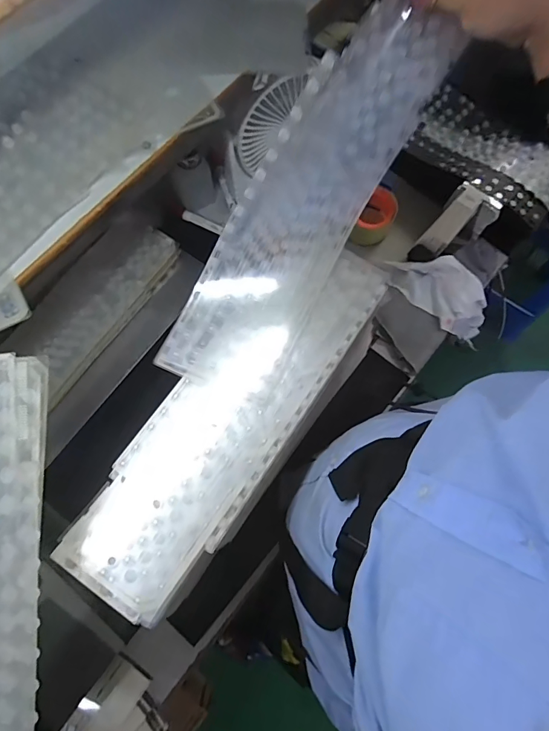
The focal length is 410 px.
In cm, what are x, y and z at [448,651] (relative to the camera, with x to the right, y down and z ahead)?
(9.1, 15.2, 20.7)

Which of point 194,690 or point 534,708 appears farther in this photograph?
point 194,690

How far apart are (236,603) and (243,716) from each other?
859mm

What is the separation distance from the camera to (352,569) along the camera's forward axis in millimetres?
326

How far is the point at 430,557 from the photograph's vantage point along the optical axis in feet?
0.821

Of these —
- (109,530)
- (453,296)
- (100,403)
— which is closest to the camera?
(109,530)

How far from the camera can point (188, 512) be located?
1.206 feet

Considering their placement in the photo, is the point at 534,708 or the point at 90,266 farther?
the point at 90,266

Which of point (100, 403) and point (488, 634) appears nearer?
point (488, 634)

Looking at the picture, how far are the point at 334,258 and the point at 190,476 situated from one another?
0.276 metres

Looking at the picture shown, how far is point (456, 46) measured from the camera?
39.6 cm

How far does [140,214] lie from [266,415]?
0.455m

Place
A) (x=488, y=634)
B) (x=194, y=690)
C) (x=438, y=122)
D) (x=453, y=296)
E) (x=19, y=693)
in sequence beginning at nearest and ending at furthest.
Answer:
(x=488, y=634), (x=19, y=693), (x=453, y=296), (x=438, y=122), (x=194, y=690)

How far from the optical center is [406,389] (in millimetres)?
645

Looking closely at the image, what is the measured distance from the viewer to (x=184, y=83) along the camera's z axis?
1.585ft

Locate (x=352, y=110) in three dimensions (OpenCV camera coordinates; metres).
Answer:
(0.070, -0.231, 0.401)

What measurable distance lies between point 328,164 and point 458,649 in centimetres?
41.0

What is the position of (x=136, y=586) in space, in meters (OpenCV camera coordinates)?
(-0.120, 0.193, 0.335)

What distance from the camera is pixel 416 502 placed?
281 mm

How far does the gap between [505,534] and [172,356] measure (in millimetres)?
318

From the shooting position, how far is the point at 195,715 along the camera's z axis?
1028mm

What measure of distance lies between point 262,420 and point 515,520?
231 millimetres

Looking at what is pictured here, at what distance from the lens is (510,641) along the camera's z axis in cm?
18.4
